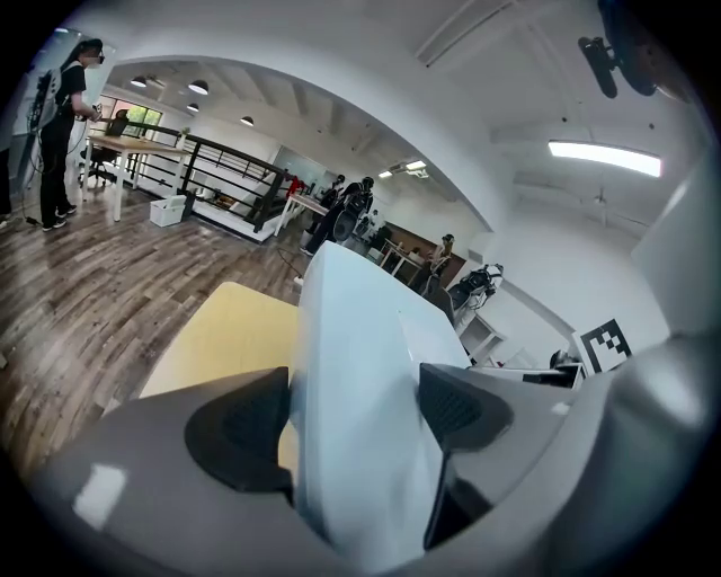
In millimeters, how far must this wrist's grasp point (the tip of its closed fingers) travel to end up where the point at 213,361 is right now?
229

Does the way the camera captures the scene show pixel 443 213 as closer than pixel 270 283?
No

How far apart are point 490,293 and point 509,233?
5.188 ft

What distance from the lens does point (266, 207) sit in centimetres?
205.6

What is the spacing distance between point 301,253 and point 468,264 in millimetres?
3436

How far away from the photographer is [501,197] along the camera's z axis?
249.5cm

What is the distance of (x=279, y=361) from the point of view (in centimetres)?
24.8

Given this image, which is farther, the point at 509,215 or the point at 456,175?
the point at 509,215

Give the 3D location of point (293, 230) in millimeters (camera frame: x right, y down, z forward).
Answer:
(-1452, -1267, 3624)

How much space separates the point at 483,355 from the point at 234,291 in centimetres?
351.4

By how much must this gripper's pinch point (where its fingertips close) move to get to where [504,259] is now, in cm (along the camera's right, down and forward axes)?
(282.9, -56.6, 256.8)

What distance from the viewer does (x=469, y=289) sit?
229.5 cm

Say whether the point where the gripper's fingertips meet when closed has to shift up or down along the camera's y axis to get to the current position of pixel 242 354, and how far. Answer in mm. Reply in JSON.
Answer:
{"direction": "down", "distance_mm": 50}

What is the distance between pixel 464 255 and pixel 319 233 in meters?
3.39

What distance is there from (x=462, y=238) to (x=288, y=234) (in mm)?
4150

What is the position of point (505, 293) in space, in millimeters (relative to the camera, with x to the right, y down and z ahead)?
(2733, 137, 2569)

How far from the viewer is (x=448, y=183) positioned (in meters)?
2.34

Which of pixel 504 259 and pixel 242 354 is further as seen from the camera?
pixel 504 259

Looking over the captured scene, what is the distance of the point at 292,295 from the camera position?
1.67 meters

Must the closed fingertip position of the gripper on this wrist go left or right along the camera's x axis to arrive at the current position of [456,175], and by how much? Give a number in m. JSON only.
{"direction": "right", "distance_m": 1.573}

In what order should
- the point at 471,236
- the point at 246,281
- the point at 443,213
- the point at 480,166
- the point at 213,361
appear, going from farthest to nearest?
the point at 443,213, the point at 471,236, the point at 480,166, the point at 246,281, the point at 213,361

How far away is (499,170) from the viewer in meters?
2.23

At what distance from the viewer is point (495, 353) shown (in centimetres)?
233.8

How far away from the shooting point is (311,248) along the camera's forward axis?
2.77 meters

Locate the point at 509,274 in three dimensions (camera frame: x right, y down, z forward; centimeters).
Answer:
(281.5, -21.8, 252.8)

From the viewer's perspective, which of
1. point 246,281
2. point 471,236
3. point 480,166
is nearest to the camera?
point 246,281

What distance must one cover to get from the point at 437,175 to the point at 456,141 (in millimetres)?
635
